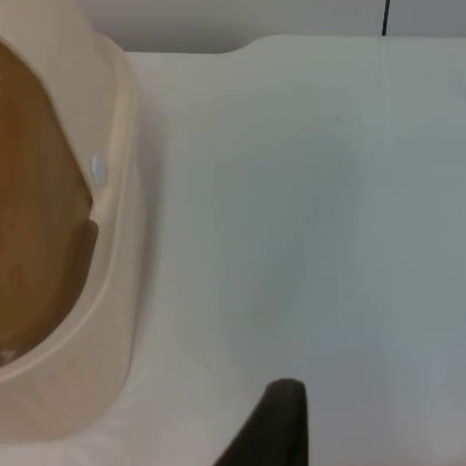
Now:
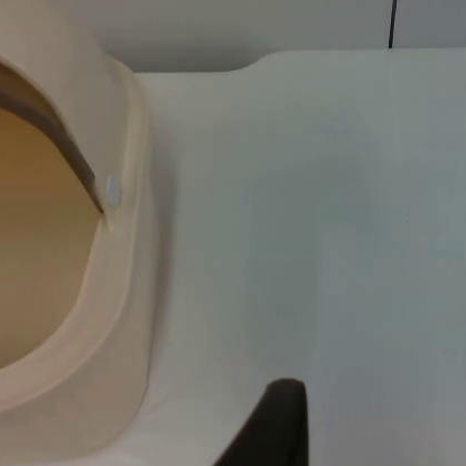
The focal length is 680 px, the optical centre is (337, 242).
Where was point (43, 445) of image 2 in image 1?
[21, 425]
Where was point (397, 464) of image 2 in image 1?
[378, 452]
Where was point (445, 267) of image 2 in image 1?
[432, 257]
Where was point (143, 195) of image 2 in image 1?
[130, 175]
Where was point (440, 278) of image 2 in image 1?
[427, 268]
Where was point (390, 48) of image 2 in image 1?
[383, 36]
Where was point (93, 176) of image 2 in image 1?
[79, 154]
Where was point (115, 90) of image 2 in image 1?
[104, 67]
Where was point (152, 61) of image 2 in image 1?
[142, 40]
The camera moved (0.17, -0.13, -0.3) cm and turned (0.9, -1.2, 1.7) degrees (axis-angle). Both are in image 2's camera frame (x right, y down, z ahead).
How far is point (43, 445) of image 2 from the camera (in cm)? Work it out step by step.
Match in image 1: (21, 425)
Lens distortion: small
With the camera's turn undone = (21, 425) rotated by (-0.9, 1.2, -1.7) degrees = (42, 444)
Shift in x = 42 − 43 = -1 px, too small to triangulate
Depth ≈ 40.1 cm
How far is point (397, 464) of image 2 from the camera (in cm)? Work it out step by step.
Match in image 1: (378, 452)
Lens distortion: small
With the camera's turn undone = (378, 452) rotated by (-0.9, 1.2, -1.7) degrees = (399, 463)
Shift in x = 399 − 397 = 2 px, too small to triangulate
Depth ≈ 44.3 cm
